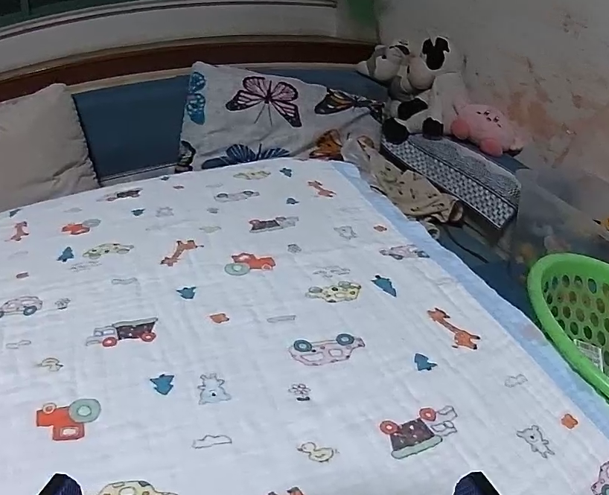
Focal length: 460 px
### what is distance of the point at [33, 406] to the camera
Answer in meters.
about 0.252 m

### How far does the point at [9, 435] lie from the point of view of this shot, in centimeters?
about 22.9 cm

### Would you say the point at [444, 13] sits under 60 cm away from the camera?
no

